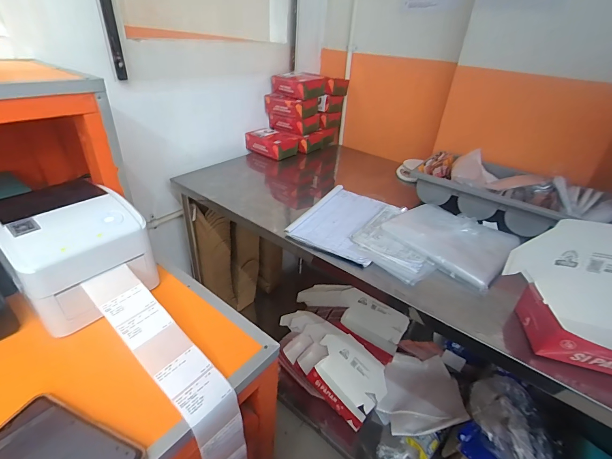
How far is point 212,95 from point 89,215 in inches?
27.48

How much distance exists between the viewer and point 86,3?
2.266 ft

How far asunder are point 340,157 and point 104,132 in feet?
3.41

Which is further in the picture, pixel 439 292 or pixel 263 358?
pixel 439 292

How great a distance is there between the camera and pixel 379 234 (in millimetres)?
744

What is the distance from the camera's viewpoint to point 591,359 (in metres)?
0.47

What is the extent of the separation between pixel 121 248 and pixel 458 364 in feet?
4.03

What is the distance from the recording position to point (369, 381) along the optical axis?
1144 mm

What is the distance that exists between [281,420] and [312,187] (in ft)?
3.21

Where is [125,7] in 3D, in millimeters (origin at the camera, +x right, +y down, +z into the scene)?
(-1169, -1440, 2031)

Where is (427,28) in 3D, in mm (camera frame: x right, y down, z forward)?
(430, -711, 1107)

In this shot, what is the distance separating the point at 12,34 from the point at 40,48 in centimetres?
4.6

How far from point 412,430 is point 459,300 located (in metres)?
0.66

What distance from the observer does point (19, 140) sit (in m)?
0.69

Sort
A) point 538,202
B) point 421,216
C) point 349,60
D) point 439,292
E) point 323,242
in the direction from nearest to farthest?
point 439,292
point 323,242
point 421,216
point 538,202
point 349,60

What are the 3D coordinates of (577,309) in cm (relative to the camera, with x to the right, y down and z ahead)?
(51.2, 15.2, 59.0)

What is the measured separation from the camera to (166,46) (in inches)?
32.31

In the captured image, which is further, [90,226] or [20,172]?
[20,172]

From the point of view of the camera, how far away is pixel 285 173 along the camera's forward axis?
119.7cm

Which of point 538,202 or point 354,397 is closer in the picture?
point 538,202

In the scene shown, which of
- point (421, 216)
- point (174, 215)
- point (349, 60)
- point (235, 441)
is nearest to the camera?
point (235, 441)

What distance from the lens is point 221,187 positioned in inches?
36.76

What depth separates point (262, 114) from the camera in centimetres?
122.4
